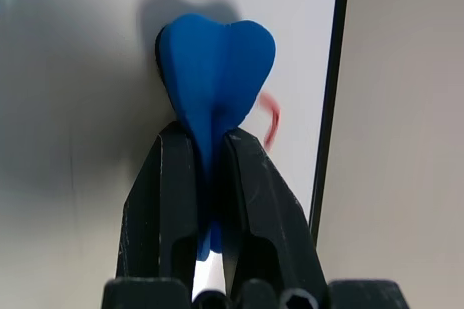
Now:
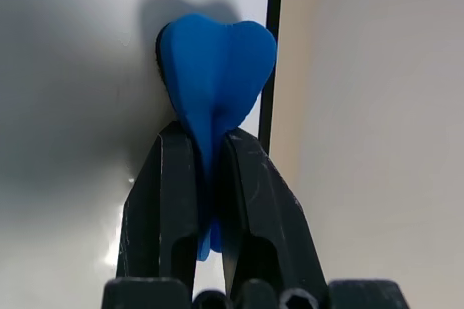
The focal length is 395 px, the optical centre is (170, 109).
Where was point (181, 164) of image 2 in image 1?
on the gripper
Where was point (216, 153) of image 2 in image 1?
on the gripper
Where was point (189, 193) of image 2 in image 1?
on the gripper
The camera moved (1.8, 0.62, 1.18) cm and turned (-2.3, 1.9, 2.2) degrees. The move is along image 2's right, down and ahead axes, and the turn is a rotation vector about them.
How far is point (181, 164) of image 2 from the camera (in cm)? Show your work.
Same point in image 1: it moves with the camera, so can't triangulate
Estimated depth ≈ 9.8 cm
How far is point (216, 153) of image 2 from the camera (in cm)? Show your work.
Same point in image 1: it moves with the camera, so can't triangulate
Estimated depth ≈ 11.4 cm
